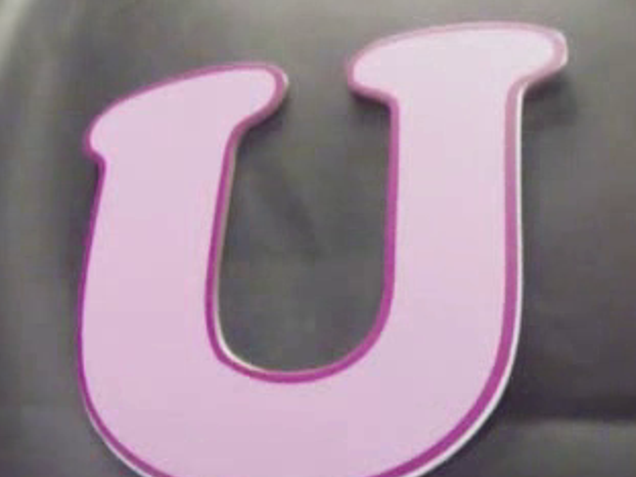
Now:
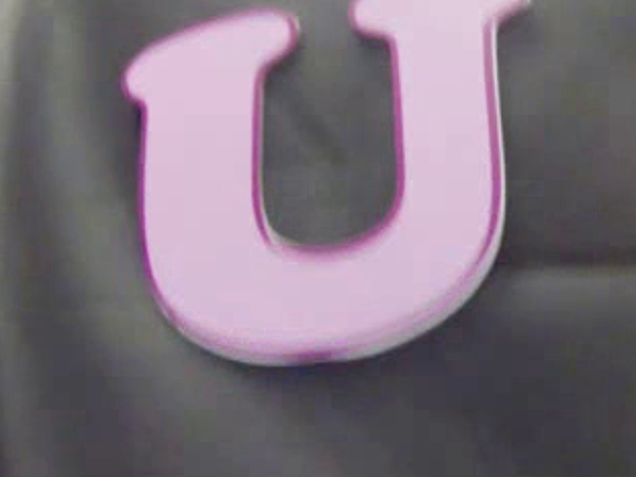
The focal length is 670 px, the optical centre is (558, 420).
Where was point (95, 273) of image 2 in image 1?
[27, 359]
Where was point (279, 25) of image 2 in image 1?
[265, 81]
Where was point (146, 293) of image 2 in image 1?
[76, 399]
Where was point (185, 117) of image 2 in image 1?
[144, 183]
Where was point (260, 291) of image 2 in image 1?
[205, 411]
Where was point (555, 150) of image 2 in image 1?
[587, 251]
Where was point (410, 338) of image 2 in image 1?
out of view
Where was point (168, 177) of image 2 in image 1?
[116, 254]
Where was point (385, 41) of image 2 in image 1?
[387, 104]
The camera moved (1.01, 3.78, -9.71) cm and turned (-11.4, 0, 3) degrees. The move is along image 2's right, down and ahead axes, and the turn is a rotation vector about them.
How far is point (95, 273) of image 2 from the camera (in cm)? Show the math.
Match in image 1: (27, 359)
Lens distortion: too large to triangulate
Estimated depth ≈ 41.0 cm
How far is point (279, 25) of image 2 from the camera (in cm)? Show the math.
Match in image 1: (265, 81)
Lens distortion: too large to triangulate
Estimated depth ≈ 38.6 cm
